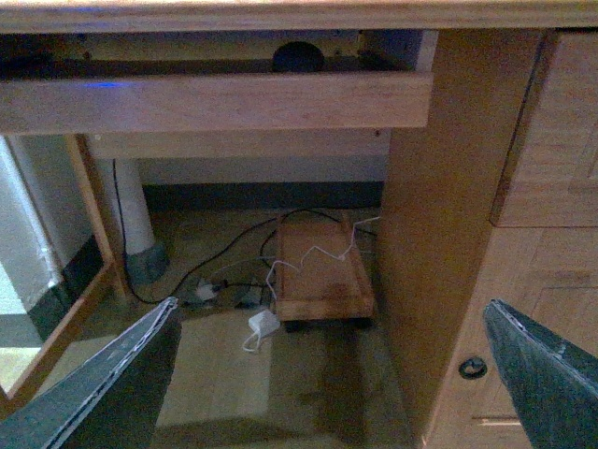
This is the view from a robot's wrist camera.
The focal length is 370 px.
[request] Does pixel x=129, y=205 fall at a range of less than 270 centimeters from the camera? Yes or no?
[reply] Yes.
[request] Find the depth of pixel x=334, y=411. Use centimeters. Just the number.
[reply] 81.4
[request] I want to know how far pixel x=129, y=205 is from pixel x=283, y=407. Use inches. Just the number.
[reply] 27.8
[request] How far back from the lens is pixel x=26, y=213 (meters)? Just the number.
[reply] 0.878
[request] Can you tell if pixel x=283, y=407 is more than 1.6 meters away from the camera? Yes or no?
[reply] No.
